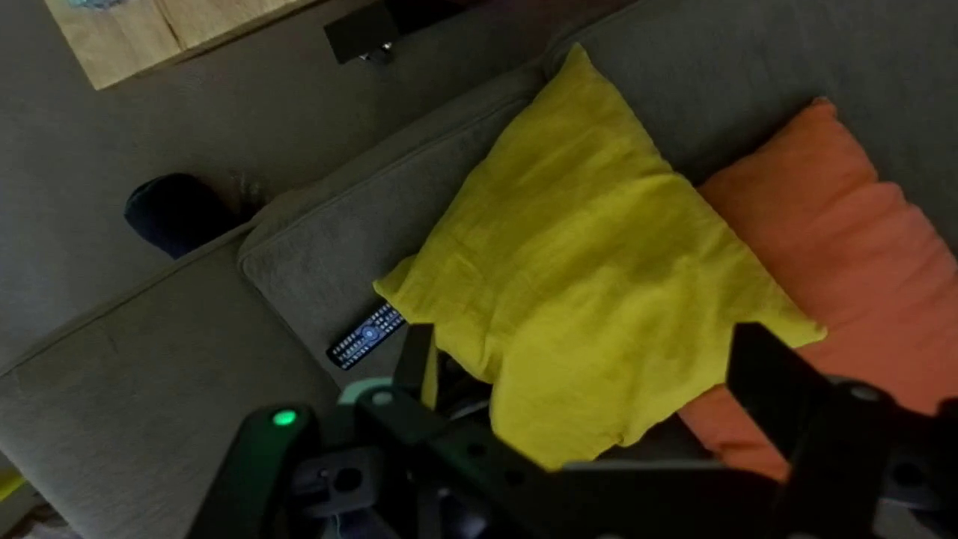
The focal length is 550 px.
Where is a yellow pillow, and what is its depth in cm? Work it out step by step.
Position in the image: (592, 276)
Edge pixels: (475, 167), (682, 406)
Span in pixels = sqrt((682 - 475)^2 + (406 - 167)^2) = 316 px
True span: about 37.3 cm
Distance = focal length * true span / span in pixels = 550 * 37.3 / 316 = 64.9 cm
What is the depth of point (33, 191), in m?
1.38
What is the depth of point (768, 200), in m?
0.60
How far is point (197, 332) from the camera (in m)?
0.80
